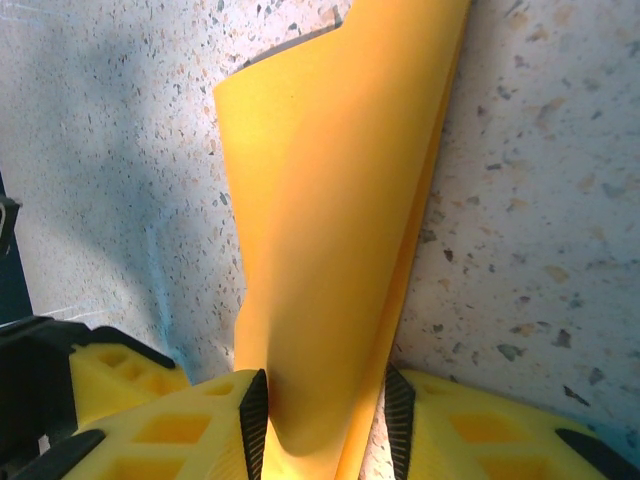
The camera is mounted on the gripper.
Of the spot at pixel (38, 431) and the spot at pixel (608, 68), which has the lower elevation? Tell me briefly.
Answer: The spot at pixel (608, 68) is lower.
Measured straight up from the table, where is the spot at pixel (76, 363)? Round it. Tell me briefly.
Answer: Its height is 4 cm.
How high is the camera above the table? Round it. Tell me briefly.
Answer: It's 7 cm up.
